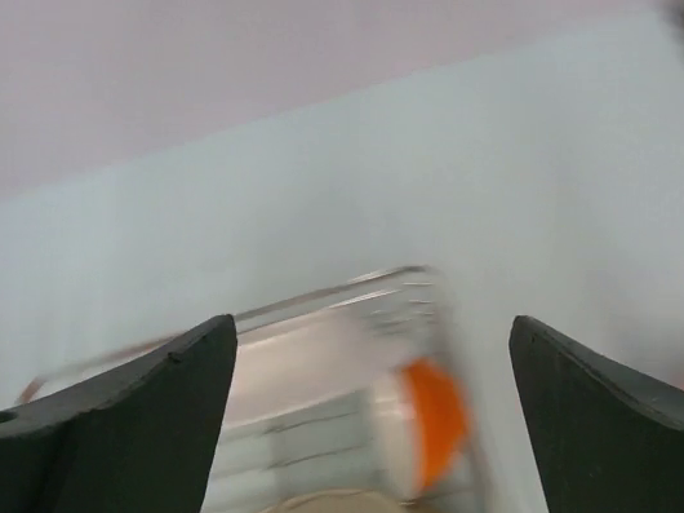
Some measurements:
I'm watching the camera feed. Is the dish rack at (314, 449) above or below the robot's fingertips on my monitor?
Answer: Below.
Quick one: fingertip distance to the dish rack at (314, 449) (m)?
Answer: 0.381 metres.
